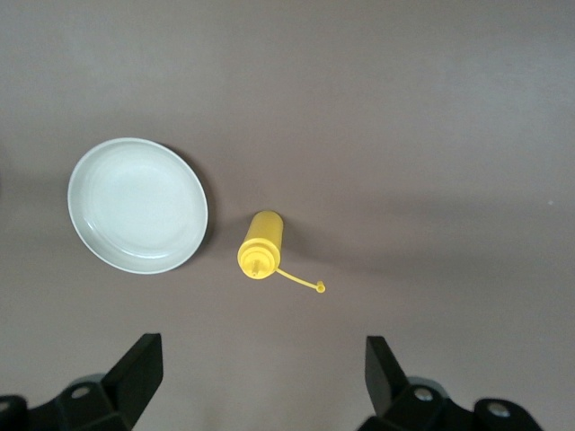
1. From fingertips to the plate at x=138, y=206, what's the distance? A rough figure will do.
41 centimetres
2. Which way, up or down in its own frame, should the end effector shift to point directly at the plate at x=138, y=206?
Up
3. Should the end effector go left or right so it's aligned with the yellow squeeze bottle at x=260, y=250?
Left
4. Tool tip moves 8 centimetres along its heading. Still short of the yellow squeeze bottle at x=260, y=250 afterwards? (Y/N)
Y
